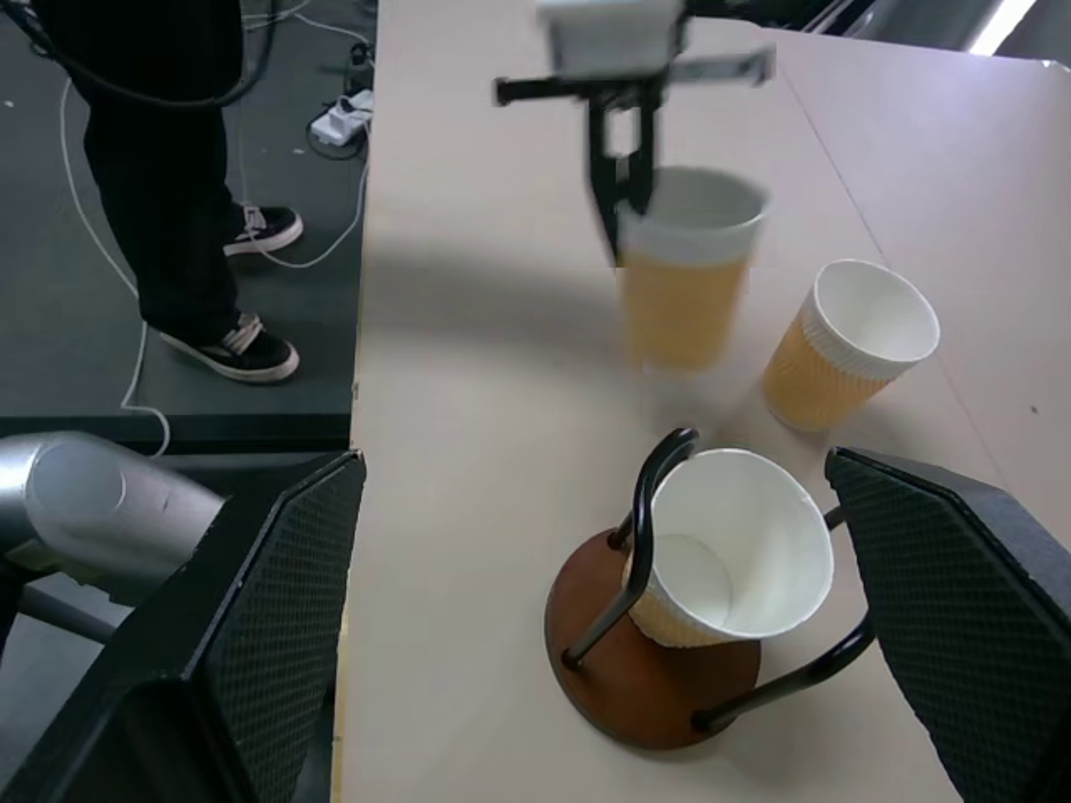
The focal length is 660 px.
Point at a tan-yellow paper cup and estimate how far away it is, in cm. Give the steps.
Position in the image: (864, 325)
Opposite edges: (807, 299), (876, 392)
Span in the image = √((876 - 807)² + (392 - 299)²) = 116 px
Real span ≈ 6.5 cm
Depth = focal length × real span / span in the image = 660 × 6.5 / 116 = 37.0 cm
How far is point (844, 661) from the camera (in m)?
0.208
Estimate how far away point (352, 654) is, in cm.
29.5
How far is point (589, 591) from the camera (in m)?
0.321
